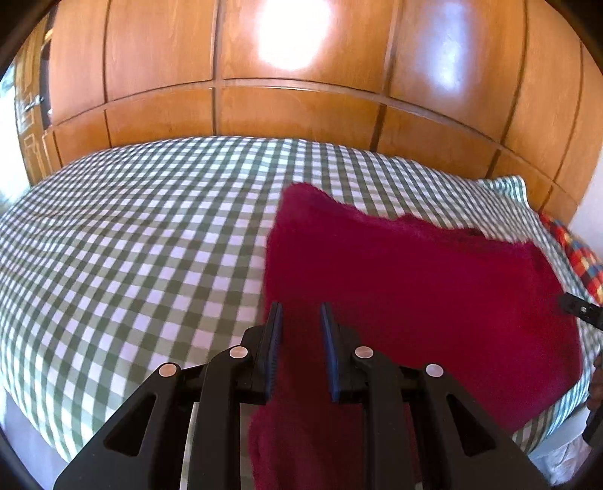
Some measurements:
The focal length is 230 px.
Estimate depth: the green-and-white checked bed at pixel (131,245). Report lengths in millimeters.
about 223 millimeters
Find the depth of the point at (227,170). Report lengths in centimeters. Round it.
about 35 centimeters
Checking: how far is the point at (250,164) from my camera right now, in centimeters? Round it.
about 37 centimeters
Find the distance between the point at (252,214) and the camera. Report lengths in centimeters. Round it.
about 28 centimeters
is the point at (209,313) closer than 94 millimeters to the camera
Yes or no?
no
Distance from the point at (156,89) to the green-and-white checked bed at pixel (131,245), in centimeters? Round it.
about 54 centimeters
